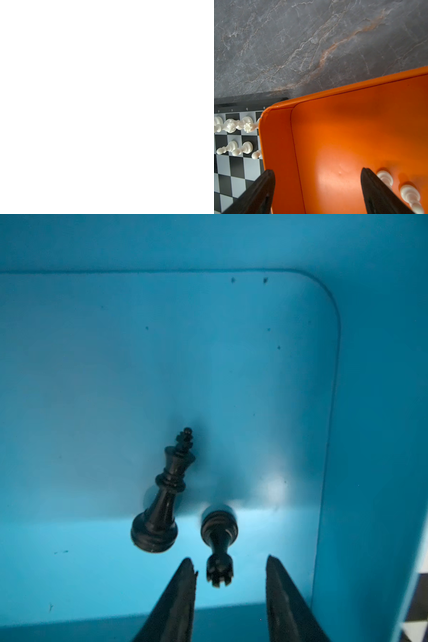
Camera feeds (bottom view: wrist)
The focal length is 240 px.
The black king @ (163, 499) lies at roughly 0.100 m from the camera.
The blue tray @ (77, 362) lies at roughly 0.096 m from the camera.
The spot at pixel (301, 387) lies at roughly 0.097 m from the camera.
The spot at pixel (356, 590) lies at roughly 0.080 m from the camera.
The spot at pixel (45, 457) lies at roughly 0.107 m from the camera.
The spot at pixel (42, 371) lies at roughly 0.097 m from the camera.
